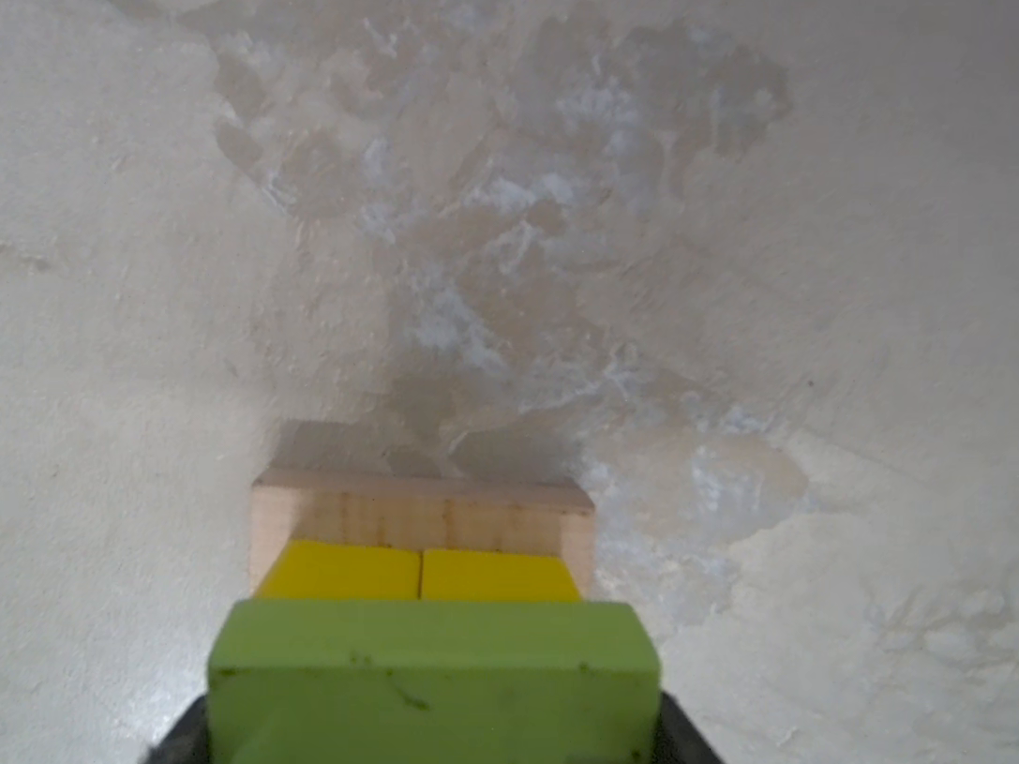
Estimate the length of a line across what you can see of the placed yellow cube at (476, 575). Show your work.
Real size ≈ 3.0 cm
Endpoints: (420, 573), (573, 580)
Size in pixels = √((573 − 420)² + (580 − 573)²) = 153 px
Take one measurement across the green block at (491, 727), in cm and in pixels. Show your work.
Real size ≈ 6.0 cm
Endpoints: (209, 725), (653, 729)
Size in pixels = √((653 − 209)² + (729 − 725)²) = 444 px
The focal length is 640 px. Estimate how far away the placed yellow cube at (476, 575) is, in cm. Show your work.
Depth = focal length × real size / size in pixels = 640 × 3.0 / 153 = 12.5 cm
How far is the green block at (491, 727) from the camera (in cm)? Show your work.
Depth = focal length × real size / size in pixels = 640 × 6.0 / 444 = 8.6 cm
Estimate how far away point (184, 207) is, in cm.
14.6
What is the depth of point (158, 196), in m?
0.146
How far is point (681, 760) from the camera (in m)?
0.079
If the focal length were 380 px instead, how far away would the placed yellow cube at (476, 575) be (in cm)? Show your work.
Depth = focal length × real size / size in pixels = 380 × 3.0 / 153 = 7.5 cm
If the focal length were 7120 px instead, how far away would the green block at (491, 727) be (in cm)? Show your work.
Depth = focal length × real size / size in pixels = 7120 × 6.0 / 444 = 96.2 cm
